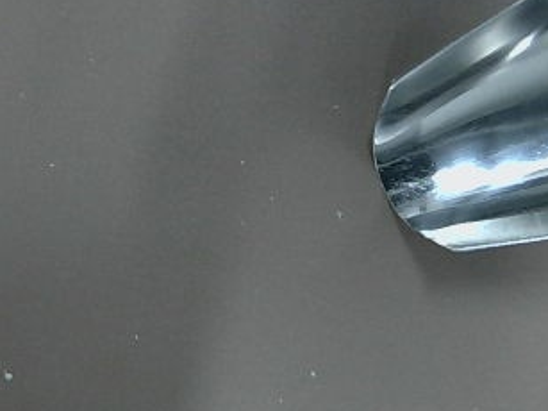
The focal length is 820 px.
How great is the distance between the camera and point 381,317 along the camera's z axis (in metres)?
0.330

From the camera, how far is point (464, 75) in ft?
1.028

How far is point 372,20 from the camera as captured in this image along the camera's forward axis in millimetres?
334

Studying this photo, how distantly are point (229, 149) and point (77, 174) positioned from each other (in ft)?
0.200

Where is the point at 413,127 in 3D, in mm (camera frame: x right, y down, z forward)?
(54, -30, 320)

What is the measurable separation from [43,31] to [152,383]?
147 mm

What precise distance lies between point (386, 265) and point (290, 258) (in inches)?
1.53

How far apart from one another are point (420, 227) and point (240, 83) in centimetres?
9.2

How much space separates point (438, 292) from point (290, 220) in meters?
0.066

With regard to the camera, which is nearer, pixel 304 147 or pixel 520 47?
pixel 520 47

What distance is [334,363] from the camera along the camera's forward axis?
329 millimetres

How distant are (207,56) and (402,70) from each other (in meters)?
0.079

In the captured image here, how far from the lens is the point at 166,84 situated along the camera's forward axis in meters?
0.330

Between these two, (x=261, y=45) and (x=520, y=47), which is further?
(x=261, y=45)

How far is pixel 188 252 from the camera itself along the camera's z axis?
12.90 inches

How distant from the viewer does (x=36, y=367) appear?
0.324 metres

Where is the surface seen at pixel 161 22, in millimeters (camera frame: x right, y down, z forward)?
(-45, -74, 330)

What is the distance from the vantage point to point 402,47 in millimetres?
334

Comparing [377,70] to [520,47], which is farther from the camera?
[377,70]

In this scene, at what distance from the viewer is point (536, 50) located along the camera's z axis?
309 millimetres

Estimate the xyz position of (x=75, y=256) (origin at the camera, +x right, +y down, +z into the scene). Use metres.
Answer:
(-0.078, 0.020, 0.326)
